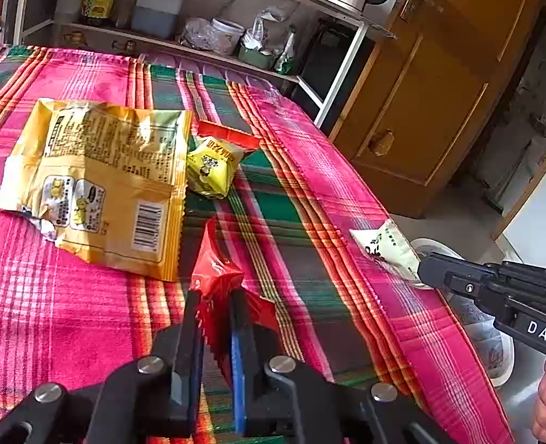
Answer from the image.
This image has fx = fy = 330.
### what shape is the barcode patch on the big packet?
Rectangular

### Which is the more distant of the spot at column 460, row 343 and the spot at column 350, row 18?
spot at column 350, row 18

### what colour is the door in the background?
Brown

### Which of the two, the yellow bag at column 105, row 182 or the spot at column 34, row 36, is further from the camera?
spot at column 34, row 36

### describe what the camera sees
A gripper holds a red wrapper over a table with a striped, checked cloth and several snack packets, with shelves and a wooden door behind.

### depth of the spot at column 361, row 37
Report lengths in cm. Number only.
89.3

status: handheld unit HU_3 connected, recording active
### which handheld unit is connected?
The connected handheld unit is HU_3.

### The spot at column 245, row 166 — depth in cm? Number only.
30.5

